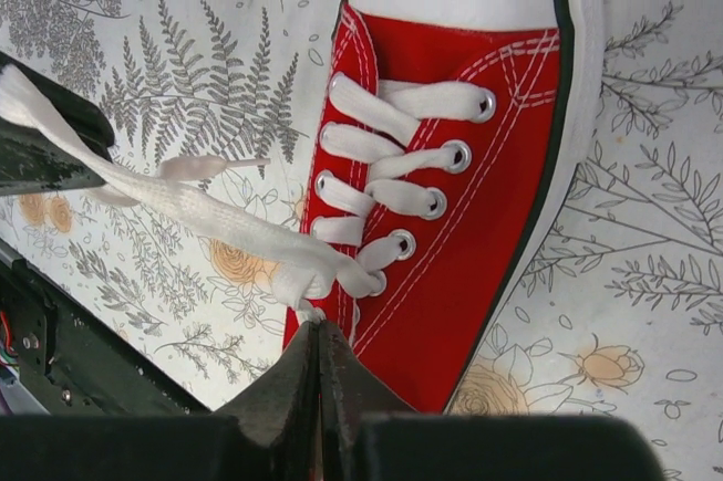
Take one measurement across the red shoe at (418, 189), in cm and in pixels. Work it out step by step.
True span ~ 8.2 cm
Edges: (311, 171), (556, 214)
Apparent span = sqrt((556 - 311)**2 + (214 - 171)**2) = 249 px
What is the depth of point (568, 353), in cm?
18.2
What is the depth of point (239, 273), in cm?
26.7
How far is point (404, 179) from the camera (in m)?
0.15
